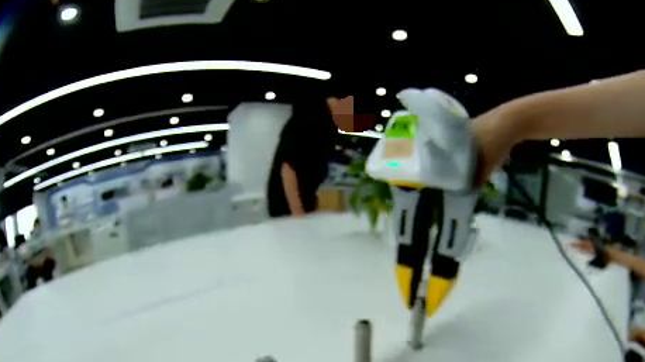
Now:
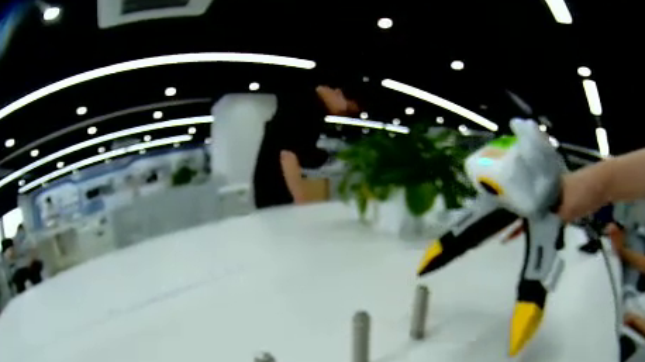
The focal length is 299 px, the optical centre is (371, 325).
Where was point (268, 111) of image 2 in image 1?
[283, 121]
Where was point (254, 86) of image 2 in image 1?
[270, 95]
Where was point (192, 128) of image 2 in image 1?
[208, 135]
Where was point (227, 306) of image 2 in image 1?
[235, 311]
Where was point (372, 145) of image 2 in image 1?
hidden
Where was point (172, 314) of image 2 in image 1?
[181, 317]
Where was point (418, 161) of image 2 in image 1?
hidden
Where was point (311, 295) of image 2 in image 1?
[318, 303]
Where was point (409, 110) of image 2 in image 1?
hidden
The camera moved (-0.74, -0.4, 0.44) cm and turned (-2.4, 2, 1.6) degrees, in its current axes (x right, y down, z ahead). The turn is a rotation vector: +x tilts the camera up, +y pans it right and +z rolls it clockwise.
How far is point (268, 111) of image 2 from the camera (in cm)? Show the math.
Same point in image 1: (283, 121)
Lens distortion: too large to triangulate
Depth: about 368.5 cm
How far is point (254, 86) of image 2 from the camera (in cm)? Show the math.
Same point in image 1: (270, 95)
Lens distortion: too large to triangulate
Depth: about 349.2 cm
